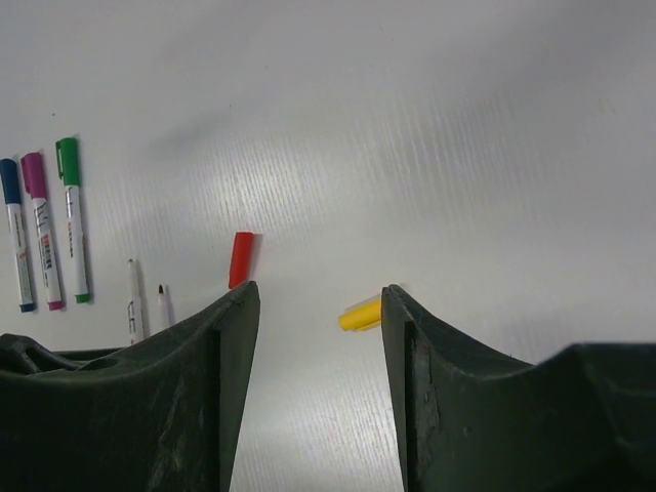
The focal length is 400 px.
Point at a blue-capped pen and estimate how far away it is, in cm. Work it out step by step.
Pixel: (7, 166)
Opposite edges: (7, 159), (27, 312)
Size in pixels = √((27 − 7)² + (312 − 159)²) = 154 px
Actual size ≈ 14.1 cm
Depth = focal length × actual size / size in pixels = 400 × 14.1 / 154 = 36.6 cm
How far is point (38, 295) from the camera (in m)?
0.362
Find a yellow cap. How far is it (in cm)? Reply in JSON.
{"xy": [363, 318], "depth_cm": 24.9}
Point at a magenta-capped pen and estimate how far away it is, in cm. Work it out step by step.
Pixel: (33, 161)
Opposite edges: (30, 152), (54, 310)
Size in pixels = √((54 − 30)² + (310 − 152)²) = 160 px
Actual size ≈ 14.0 cm
Depth = focal length × actual size / size in pixels = 400 × 14.0 / 160 = 35.0 cm
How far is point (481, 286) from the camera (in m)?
0.233
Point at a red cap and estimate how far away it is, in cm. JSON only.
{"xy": [242, 250], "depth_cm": 27.9}
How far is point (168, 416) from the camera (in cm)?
6.8
